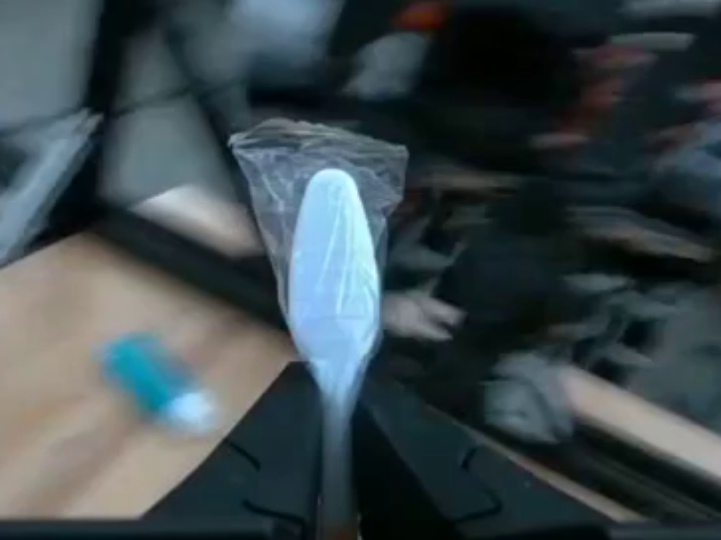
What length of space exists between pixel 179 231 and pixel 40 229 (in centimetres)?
13.4

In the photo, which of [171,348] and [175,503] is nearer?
[175,503]

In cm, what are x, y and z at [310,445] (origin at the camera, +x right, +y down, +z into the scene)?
(-0.6, 2.0, 7.5)

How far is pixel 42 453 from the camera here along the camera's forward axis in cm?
34.8

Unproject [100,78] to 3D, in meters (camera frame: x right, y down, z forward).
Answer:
(-0.214, -0.158, 0.505)

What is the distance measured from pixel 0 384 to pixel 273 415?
0.374 metres

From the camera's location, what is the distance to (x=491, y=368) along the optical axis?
51.4 cm

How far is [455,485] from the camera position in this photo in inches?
2.61

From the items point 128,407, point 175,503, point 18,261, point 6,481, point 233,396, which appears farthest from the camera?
point 18,261

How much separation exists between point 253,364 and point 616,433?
1.080ft

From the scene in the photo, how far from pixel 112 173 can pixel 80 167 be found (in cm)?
3.2

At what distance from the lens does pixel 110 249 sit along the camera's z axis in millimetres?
574

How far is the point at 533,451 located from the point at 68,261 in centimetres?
41.6

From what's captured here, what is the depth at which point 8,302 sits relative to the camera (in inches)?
17.94

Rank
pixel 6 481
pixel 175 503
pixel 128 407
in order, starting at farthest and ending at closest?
pixel 128 407 > pixel 6 481 > pixel 175 503

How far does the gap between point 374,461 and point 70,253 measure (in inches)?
21.12

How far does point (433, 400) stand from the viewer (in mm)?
517

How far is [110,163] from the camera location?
54.7 cm

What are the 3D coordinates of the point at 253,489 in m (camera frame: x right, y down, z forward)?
(-0.011, 0.022, 0.062)

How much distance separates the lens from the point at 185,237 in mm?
607

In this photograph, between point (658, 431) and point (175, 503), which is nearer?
point (175, 503)

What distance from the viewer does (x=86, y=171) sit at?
21.08 inches

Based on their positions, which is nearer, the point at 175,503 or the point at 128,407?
the point at 175,503
